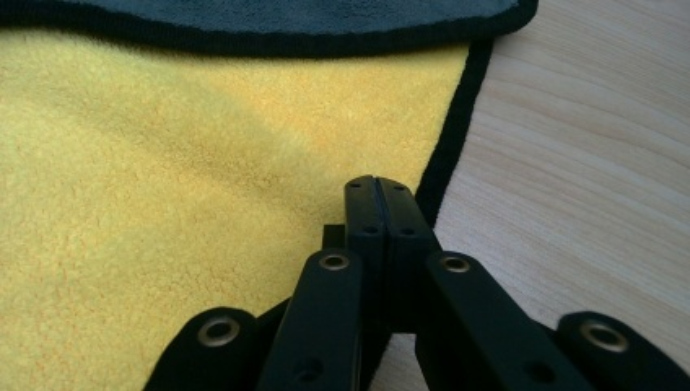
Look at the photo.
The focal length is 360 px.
depth reading for the surface at (183, 106)	108 mm
the surface at (87, 307) to the surface at (568, 351) dist	100 mm
the surface at (353, 321) z distance from camera	55 mm
